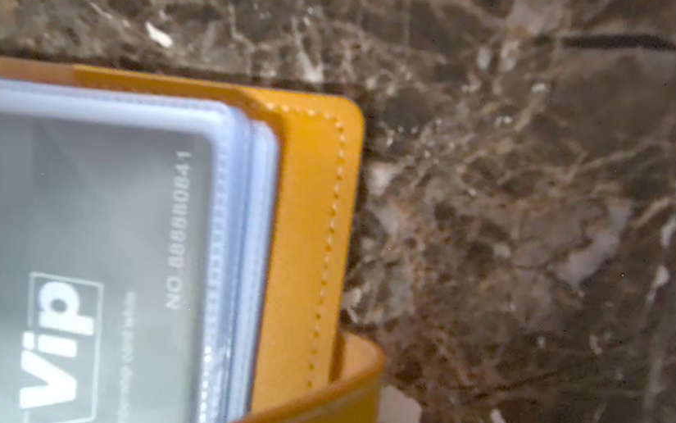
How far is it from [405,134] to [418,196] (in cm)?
1.1

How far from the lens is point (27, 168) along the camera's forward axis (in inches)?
3.83

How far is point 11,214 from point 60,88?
0.079ft

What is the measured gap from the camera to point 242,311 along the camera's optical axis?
9.8cm

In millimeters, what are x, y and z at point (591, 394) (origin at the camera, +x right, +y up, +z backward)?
(44, -30, -100)

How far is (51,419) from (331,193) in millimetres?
68

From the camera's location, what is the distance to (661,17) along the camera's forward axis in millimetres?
93

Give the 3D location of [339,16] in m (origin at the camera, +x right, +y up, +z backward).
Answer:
(0.000, 0.033, -0.100)

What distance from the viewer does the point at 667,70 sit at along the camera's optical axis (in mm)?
94

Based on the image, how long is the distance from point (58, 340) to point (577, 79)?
0.102 m

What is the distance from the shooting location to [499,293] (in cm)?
10.1

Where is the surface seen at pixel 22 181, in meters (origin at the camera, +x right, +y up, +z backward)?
(-0.059, 0.005, -0.098)

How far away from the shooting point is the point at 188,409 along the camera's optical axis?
0.324 ft

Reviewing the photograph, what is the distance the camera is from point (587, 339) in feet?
0.326

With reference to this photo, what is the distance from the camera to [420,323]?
10.3cm

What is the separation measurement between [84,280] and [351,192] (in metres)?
0.051

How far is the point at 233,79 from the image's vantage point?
10.4 centimetres

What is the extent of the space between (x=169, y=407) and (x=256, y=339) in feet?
0.066
